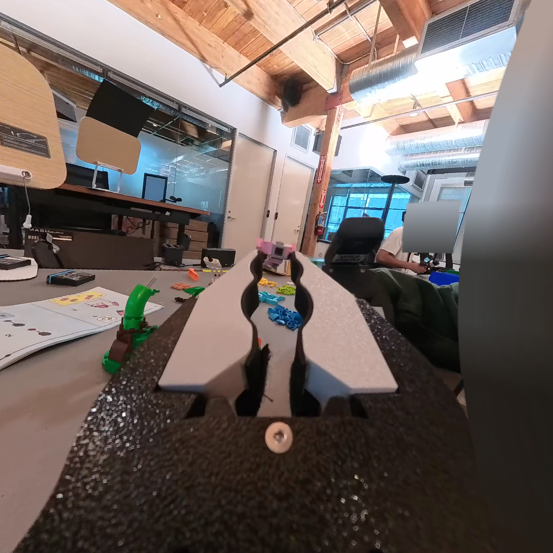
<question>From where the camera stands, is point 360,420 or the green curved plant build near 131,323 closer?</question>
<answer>point 360,420</answer>
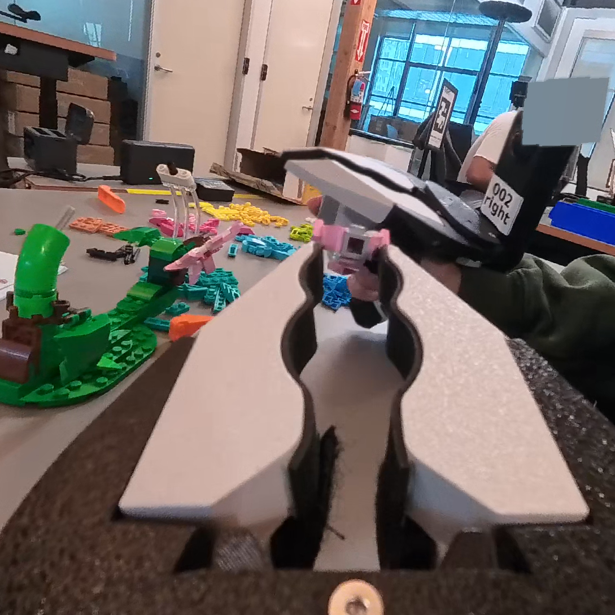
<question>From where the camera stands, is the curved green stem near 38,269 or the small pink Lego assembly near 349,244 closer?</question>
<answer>small pink Lego assembly</answer>
